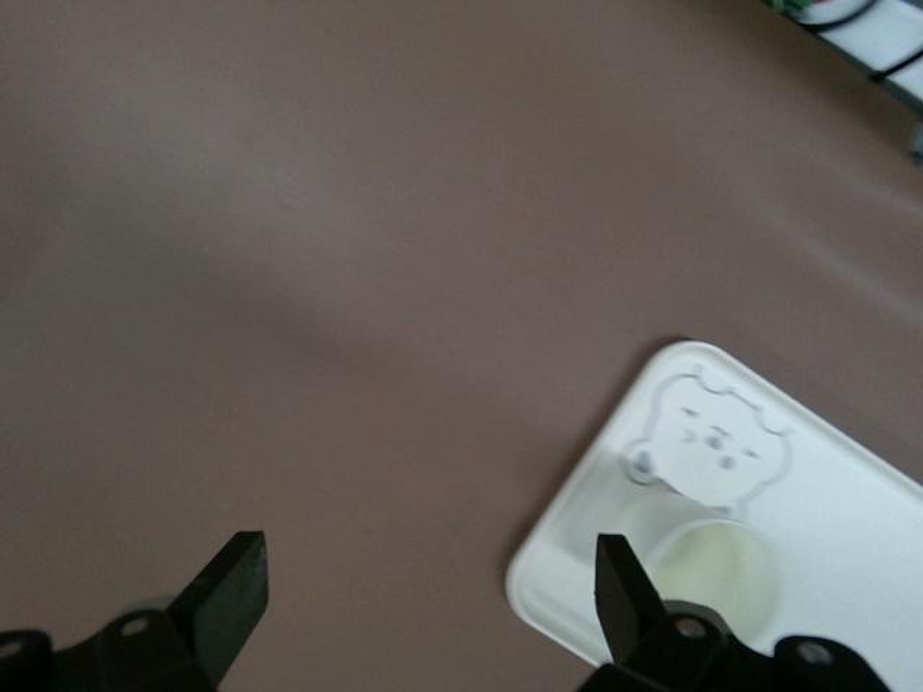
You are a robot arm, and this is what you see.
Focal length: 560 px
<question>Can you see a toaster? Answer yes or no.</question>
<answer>No.</answer>
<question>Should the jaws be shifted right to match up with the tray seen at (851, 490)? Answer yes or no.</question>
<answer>Yes.</answer>
